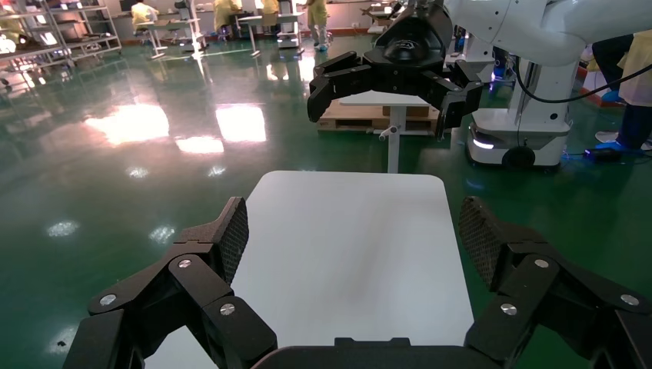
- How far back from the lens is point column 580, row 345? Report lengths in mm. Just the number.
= 99
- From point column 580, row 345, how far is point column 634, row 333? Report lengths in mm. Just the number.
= 22
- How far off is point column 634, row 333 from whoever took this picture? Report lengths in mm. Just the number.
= 81
